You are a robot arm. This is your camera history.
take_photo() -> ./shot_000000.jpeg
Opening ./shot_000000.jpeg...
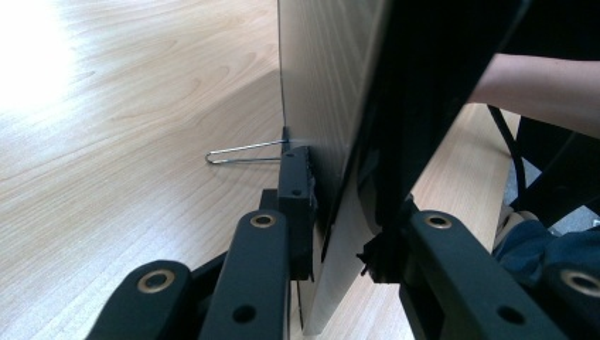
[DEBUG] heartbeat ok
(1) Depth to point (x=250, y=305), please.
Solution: ~5.3 cm.
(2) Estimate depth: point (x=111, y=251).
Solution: ~20.6 cm.
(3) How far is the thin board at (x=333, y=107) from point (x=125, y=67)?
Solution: ~30.4 cm.
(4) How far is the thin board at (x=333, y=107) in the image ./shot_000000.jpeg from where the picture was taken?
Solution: ~7.3 cm.
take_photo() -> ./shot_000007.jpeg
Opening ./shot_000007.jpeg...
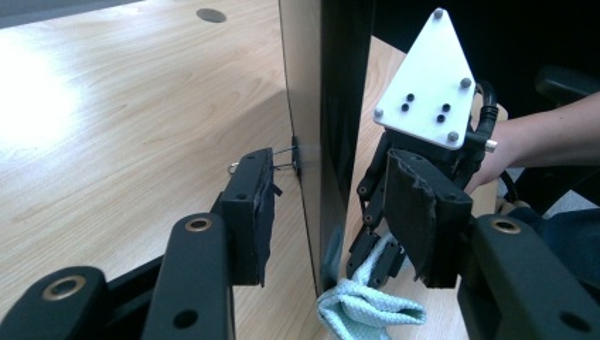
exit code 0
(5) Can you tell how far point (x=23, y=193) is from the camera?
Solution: ~24.3 cm.
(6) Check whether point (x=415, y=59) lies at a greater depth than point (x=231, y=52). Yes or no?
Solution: No.
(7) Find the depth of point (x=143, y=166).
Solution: ~28.8 cm.
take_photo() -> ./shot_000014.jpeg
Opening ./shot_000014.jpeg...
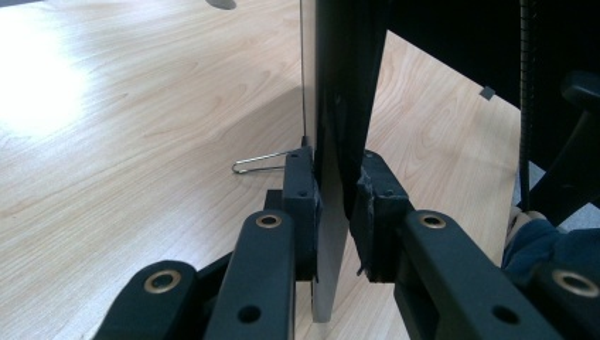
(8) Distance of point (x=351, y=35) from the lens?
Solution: ~6.6 cm.
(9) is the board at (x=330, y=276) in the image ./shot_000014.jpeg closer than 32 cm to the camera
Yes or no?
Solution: Yes.
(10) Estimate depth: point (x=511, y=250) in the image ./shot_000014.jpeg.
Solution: ~35.3 cm.
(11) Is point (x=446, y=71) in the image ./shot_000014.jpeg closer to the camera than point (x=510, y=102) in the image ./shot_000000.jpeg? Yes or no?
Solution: No.
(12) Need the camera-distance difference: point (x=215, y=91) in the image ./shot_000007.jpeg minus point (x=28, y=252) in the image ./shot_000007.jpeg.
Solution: ~17.0 cm.
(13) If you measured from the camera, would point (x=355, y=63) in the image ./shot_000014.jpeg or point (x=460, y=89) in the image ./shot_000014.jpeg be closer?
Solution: Point (x=355, y=63) in the image ./shot_000014.jpeg.
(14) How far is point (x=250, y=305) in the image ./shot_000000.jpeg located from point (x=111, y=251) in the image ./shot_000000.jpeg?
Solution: ~19.7 cm.
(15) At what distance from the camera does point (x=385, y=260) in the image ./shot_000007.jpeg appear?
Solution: ~21.8 cm.
